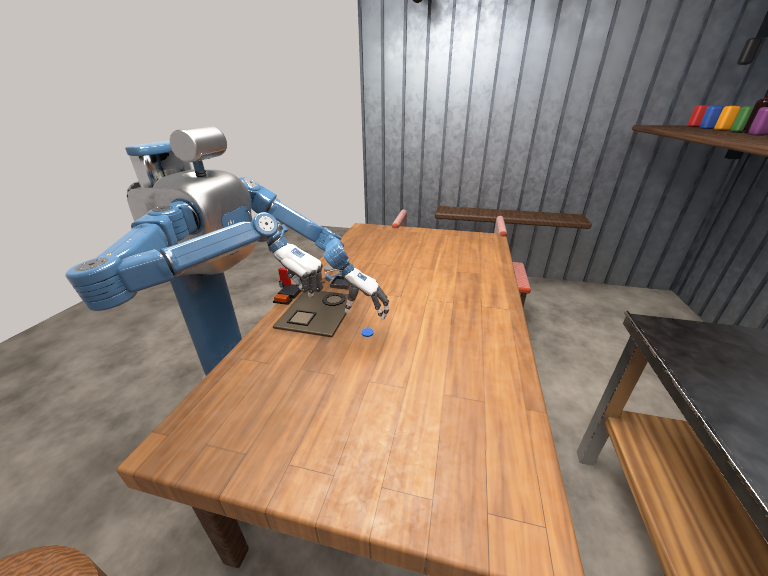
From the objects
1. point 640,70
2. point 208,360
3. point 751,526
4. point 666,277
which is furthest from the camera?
point 666,277

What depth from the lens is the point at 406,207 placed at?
356.8 centimetres

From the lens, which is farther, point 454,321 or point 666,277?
point 666,277

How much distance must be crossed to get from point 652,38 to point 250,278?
4105 millimetres

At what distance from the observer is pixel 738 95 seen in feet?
8.213

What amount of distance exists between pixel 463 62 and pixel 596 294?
2.521 metres

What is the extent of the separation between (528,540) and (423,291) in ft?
3.913

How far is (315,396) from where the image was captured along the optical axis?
1177mm

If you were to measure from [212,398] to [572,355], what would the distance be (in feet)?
8.053

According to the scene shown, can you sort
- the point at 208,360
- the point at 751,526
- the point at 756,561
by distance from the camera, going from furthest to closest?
the point at 208,360 → the point at 751,526 → the point at 756,561

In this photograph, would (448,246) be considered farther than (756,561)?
Yes

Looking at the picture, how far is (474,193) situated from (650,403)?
224.5cm

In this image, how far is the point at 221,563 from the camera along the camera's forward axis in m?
1.390

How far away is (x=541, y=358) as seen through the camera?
2.478 metres

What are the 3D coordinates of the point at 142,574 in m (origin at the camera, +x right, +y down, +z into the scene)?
(-1.003, 1.190, 1.359)

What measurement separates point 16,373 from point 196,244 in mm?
2696

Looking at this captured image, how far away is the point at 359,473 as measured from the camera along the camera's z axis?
0.933 m

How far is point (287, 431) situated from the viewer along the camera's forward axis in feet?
3.454

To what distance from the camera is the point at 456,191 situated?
336.3cm

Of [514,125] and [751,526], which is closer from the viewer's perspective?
[751,526]

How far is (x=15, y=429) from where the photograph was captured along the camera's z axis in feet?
6.446

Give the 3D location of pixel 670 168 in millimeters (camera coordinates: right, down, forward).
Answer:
(2494, -1040, 2849)

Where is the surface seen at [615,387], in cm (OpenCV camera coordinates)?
(105.1, 45.2, 148.5)
